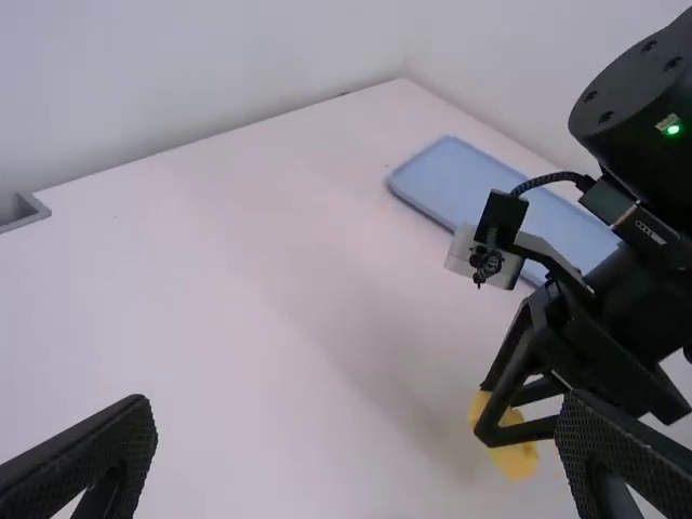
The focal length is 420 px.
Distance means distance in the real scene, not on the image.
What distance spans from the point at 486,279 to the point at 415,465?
0.500 feet

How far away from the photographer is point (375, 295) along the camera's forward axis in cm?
40.3

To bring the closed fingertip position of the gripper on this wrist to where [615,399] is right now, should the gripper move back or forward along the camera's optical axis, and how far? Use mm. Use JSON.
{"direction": "forward", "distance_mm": 106}

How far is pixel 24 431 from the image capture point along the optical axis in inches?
9.10

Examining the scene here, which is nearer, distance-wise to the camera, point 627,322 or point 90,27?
point 627,322

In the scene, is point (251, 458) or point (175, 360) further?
point (175, 360)

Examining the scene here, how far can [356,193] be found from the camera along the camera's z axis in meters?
0.52

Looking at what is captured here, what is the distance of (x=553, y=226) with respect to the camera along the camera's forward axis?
62.8 centimetres

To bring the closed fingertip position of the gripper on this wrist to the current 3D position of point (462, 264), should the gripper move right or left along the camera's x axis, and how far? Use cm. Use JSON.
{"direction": "right", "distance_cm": 5.8}

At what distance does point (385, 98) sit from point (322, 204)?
39.4 centimetres

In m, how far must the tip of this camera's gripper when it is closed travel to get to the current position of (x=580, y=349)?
0.15

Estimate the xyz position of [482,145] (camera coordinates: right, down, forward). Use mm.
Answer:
(235, -218, 777)

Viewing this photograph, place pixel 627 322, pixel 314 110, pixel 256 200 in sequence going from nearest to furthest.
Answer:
pixel 627 322, pixel 256 200, pixel 314 110

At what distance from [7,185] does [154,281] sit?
0.513ft

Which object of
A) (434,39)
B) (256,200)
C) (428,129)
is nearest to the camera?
(256,200)

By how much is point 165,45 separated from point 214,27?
6.2cm

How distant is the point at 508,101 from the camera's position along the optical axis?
80.3 cm

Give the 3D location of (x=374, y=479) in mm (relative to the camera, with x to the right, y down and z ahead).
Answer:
(13, 144, 280)

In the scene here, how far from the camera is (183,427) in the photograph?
261 mm

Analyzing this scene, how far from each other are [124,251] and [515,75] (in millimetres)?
734

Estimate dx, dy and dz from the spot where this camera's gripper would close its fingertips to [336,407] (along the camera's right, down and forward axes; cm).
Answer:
(-1.4, 7.0, 21.3)

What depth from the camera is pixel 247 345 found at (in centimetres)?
31.7

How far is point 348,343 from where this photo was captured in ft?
1.16

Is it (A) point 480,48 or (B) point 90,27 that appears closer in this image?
(B) point 90,27

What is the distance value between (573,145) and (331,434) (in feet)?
2.36

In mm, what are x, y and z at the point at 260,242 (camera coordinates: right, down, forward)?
(-90, -20, 400)

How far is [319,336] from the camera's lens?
1.137 ft
